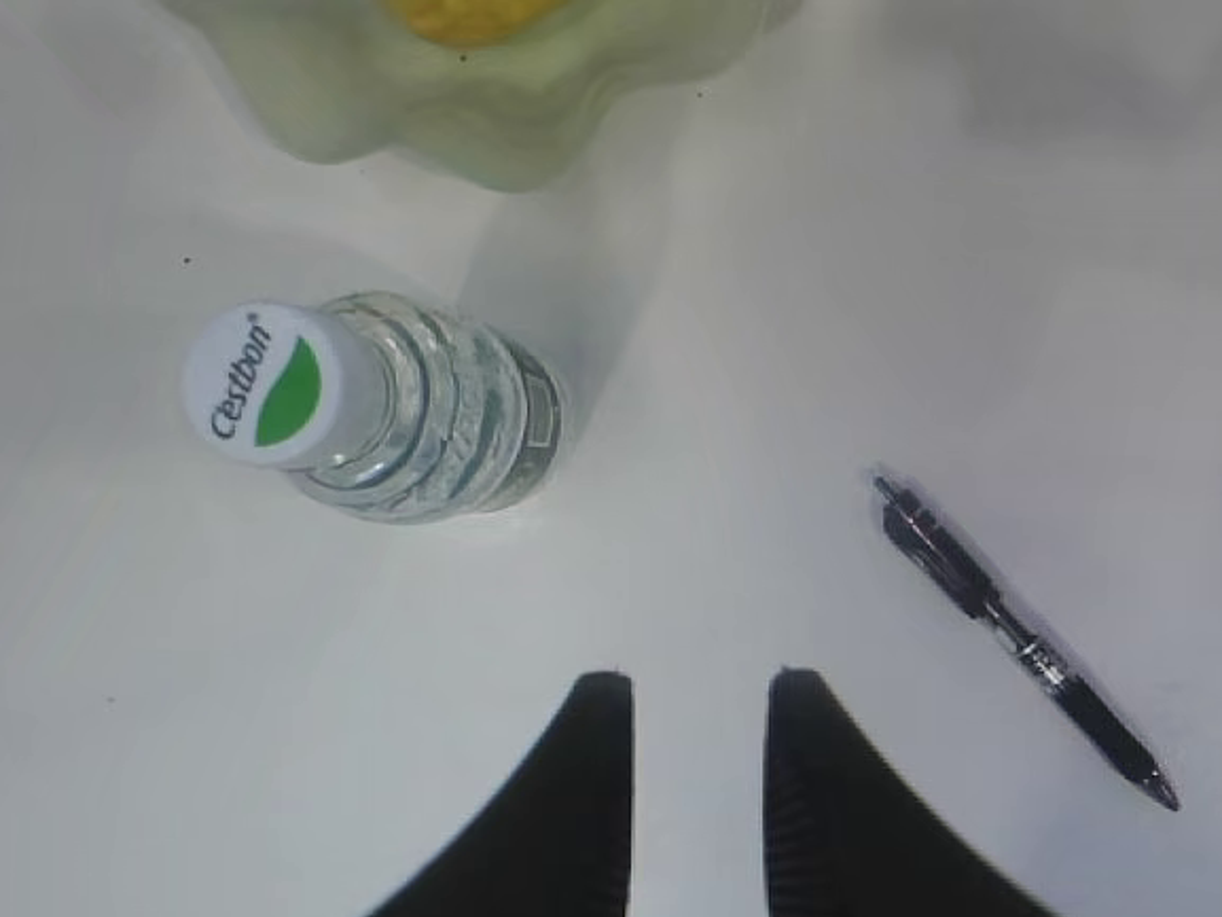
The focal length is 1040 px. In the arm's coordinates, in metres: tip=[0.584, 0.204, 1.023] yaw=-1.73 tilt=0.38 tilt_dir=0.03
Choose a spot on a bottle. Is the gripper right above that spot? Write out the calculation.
Bottle: at (397, 411)
Going straight down, the gripper lands at: (740, 569)
Gap right in the picture ≈ -0.070 m
Gap up in the picture ≈ 0.044 m
Picture right, in the arm's axes = (cos(yaw), sin(yaw)) = (cos(-1.73), sin(-1.73)) = (-0.159, -0.987)
Picture up, in the arm's axes = (-sin(yaw), cos(yaw)) = (0.987, -0.159)
Move = gap right × picture right + gap up × picture up = -0.070 × (-0.159, -0.987) + 0.044 × (0.987, -0.159) = (0.055, 0.062) m
Target = tip + move = (0.584, 0.204) + (0.055, 0.062) = (0.639, 0.266) m
Length of the move = √(0.055² + 0.062²) = 0.083 m
Lined up (within 0.02 m)? 0.083 ≥ 0.02, so no
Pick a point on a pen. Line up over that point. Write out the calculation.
Pen: at (915, 530)
Going straight down, the gripper lands at: (740, 569)
Gap right in the picture ≈ 0.059 m
Gap up in the picture ≈ 0.015 m
Picture right, in the arm's axes = (cos(yaw), sin(yaw)) = (cos(-1.73), sin(-1.73)) = (-0.159, -0.987)
Picture up, in the arm's axes = (-sin(yaw), cos(yaw)) = (0.987, -0.159)
Move = gap right × picture right + gap up × picture up = 0.059 × (-0.159, -0.987) + 0.015 × (0.987, -0.159) = (0.005, -0.061) m
Target = tip + move = (0.584, 0.204) + (0.005, -0.061) = (0.589, 0.143) m
Length of the move = √(0.005² + (-0.061)²) = 0.061 m
Lined up before moving (within 0.02 m)? 0.061 ≥ 0.02, so no
